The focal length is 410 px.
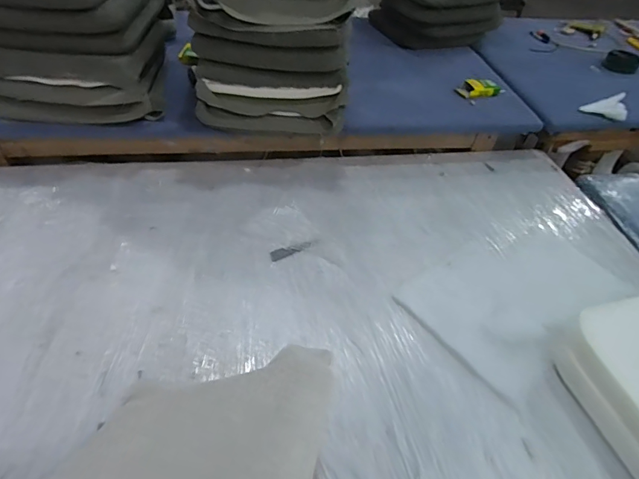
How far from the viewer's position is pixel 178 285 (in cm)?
99.1

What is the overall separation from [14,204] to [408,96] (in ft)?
4.316

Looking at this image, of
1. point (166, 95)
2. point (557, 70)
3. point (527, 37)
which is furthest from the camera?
point (527, 37)

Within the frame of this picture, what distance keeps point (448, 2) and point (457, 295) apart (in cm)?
123.2

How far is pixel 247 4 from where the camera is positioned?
101.9 centimetres

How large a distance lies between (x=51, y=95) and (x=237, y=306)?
82.6cm

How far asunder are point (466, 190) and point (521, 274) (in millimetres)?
372

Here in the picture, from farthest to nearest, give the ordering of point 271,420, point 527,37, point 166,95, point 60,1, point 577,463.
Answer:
point 527,37, point 166,95, point 60,1, point 577,463, point 271,420

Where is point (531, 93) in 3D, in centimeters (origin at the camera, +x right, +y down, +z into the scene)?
(80.8, -56.0, 158.7)

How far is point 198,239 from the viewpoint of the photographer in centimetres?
110.3

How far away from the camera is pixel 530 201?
1.329 metres

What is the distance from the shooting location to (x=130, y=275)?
99.2cm

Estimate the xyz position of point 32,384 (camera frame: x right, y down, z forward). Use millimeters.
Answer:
(-570, 288, 793)

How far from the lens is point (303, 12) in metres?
1.044

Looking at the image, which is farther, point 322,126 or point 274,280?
point 322,126

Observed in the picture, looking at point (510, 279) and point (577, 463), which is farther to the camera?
point (510, 279)

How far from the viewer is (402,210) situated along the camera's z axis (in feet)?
4.069

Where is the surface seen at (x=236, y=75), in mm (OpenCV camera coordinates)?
(-233, -461, 1138)

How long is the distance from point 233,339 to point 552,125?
1.280 meters

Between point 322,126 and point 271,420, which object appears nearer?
point 271,420

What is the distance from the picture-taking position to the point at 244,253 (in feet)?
3.538

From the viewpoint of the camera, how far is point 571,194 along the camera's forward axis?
136.1 centimetres

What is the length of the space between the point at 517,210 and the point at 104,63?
1.307 meters
